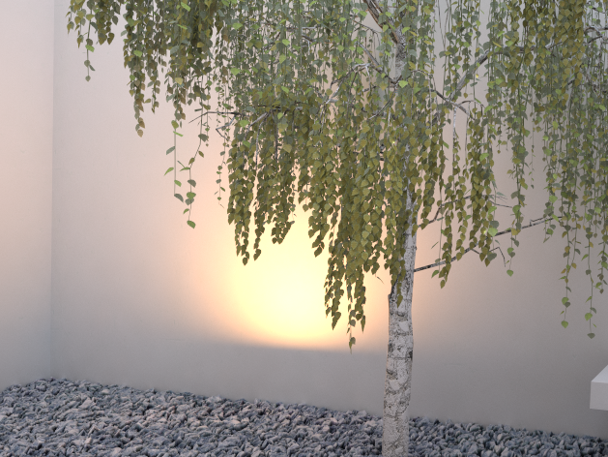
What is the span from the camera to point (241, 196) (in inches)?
105

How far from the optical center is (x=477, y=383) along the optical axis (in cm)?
375

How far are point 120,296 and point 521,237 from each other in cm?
227

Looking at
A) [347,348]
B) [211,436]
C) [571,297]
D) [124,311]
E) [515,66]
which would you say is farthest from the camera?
[124,311]

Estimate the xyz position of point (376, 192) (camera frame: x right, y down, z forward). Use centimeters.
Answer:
(18, -9, 217)

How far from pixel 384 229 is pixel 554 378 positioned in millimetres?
1095

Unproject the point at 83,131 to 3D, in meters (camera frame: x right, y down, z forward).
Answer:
(-1.14, -0.52, 4.92)

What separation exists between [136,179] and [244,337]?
3.42 ft

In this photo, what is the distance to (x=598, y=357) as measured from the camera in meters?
3.44

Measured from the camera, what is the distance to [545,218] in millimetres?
3558

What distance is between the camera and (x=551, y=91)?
2.57 meters

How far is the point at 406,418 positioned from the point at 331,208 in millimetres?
1320

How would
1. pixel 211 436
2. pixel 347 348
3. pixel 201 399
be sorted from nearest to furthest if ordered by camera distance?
pixel 211 436 < pixel 347 348 < pixel 201 399

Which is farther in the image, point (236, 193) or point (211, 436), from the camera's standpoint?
point (211, 436)

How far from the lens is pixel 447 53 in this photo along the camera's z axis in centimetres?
235

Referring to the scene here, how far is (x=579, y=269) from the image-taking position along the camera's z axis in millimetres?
3478

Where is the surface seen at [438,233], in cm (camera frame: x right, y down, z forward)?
(61, 2, 384)

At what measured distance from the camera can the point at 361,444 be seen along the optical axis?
354 cm

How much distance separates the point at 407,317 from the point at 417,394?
0.74m

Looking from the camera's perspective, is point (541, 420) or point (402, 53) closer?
point (402, 53)

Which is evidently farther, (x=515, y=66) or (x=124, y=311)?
(x=124, y=311)

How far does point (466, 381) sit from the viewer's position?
12.4 feet

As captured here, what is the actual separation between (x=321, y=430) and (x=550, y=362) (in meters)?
1.07
